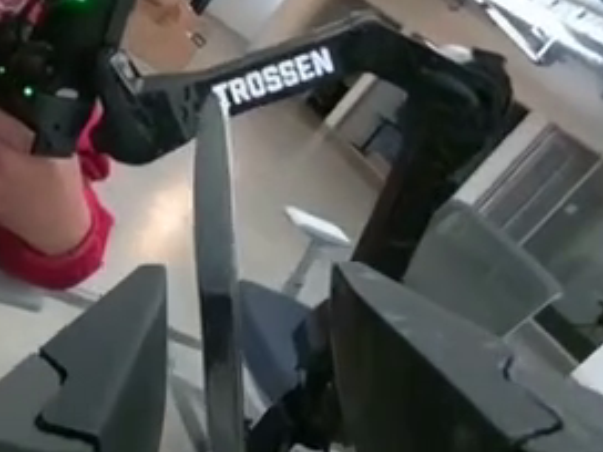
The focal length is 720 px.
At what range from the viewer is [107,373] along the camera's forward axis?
6.8 centimetres

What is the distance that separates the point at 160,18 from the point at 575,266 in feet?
11.989

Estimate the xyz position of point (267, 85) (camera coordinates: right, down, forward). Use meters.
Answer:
(-0.026, -0.104, 0.526)

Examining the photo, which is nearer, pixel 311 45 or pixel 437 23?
pixel 311 45

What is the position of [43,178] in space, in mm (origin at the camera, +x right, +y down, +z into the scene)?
(-219, -40, 581)

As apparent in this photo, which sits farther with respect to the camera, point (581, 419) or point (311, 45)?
point (311, 45)

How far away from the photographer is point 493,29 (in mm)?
5863

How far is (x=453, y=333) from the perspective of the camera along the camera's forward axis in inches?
3.33

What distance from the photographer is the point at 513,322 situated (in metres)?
2.008

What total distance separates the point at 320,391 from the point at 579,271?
534.3 centimetres

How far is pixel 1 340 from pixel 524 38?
4896 millimetres

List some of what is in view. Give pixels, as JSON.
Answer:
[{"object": "thin dark blade", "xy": [218, 275]}]

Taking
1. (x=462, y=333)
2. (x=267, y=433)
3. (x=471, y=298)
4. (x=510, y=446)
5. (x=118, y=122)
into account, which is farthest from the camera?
(x=471, y=298)

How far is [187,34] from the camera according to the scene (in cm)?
573.5

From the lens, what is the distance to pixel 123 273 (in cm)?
283.6

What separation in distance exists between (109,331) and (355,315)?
33mm

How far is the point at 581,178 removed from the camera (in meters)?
5.604

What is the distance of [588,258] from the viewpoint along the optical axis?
220.29 inches
